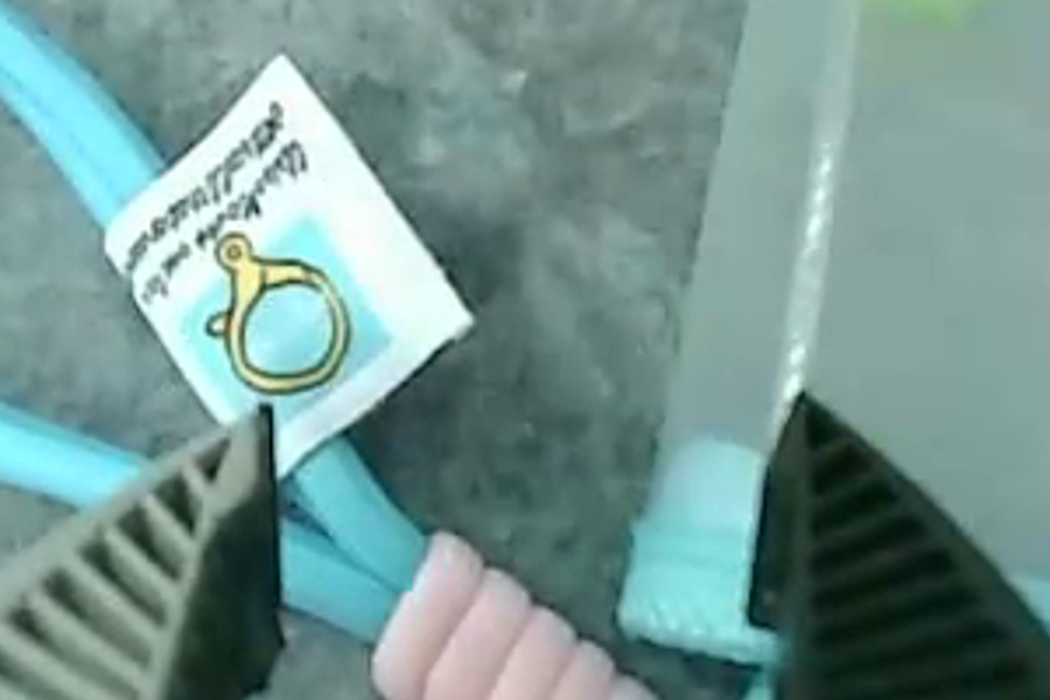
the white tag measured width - 2.6 cm
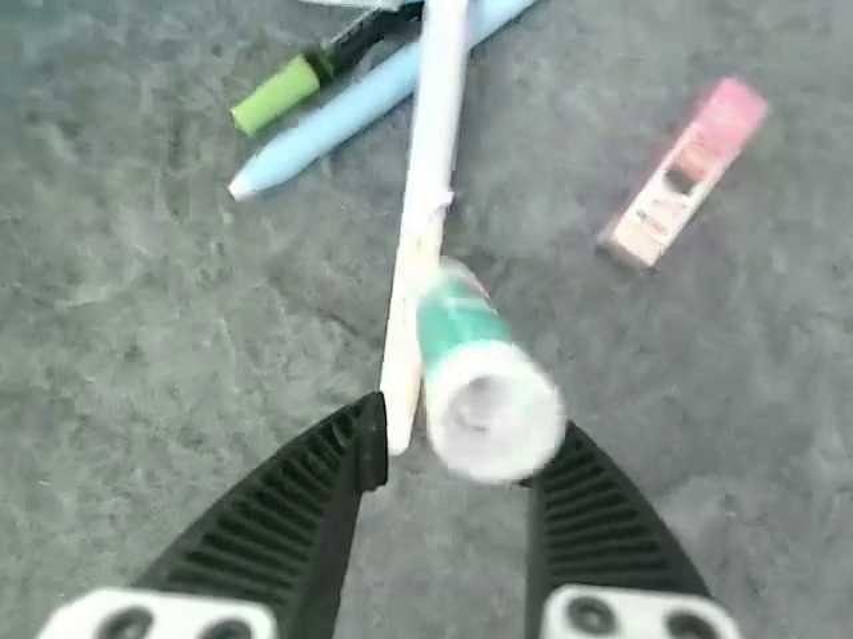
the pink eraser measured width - 1.7 cm
